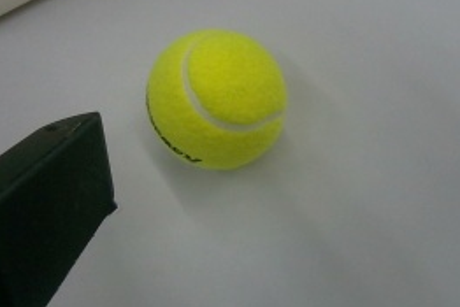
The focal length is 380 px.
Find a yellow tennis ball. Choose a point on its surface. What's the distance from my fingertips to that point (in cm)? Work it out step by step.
Where the fingertips would meet: pixel (301, 153), depth ≈ 11.2 cm
Yellow tennis ball: pixel (216, 95), depth ≈ 15.7 cm
Ahead = object depth - fingertip depth = 15.7 - 11.2 = 4.5 cm
Right of the fingertips ≈ -3.1 cm
Down from the fingertips ≈ -2.1 cm
Straight-line distance = √(ahead² + right² + down²) = √(4.5² + (-3.1)² + (-2.1)²) = 5.9 cm
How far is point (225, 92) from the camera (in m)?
0.16
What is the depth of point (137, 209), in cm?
19.5
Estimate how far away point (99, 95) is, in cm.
23.0
